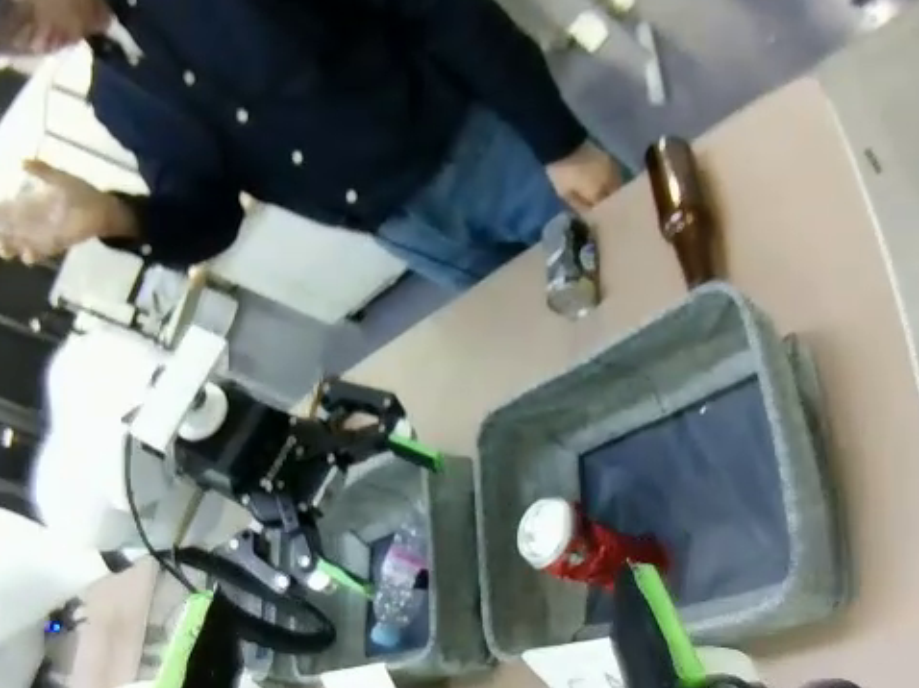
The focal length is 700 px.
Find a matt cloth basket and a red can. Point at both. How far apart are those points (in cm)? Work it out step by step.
Matt cloth basket: at (708, 348), depth ≈ 50.3 cm
Red can: at (562, 542), depth ≈ 46.4 cm
Gap in the image plane ≈ 18.9 cm
Depth gap = 50.3 - 46.4 = 3.9 cm
Straight-line distance = sqrt(gap in the image plane^2 + depth gap^2) = sqrt(18.9^2 + 3.9^2) = 19.3 cm
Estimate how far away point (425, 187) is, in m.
0.953
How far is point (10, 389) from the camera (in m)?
5.342
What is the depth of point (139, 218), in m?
0.777
